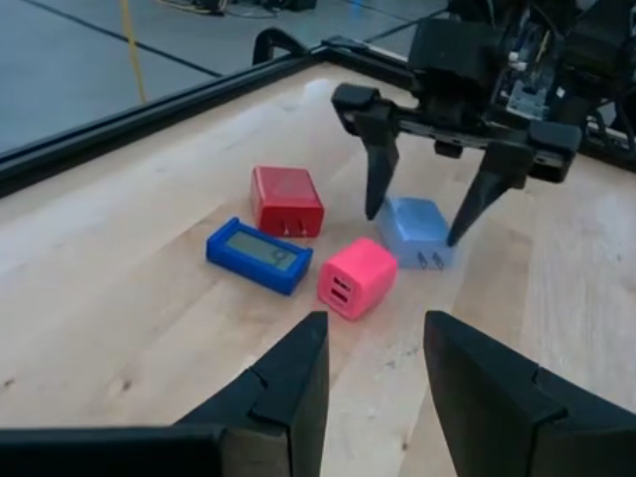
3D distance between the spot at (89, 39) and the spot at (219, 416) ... 351.6 cm
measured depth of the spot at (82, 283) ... 26.5 cm
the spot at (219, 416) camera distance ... 6.0 cm
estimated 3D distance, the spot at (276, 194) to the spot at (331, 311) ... 9.7 cm
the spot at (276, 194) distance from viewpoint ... 32.8 cm
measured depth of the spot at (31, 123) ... 203.1 cm
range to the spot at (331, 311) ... 28.5 cm
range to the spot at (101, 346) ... 23.5 cm
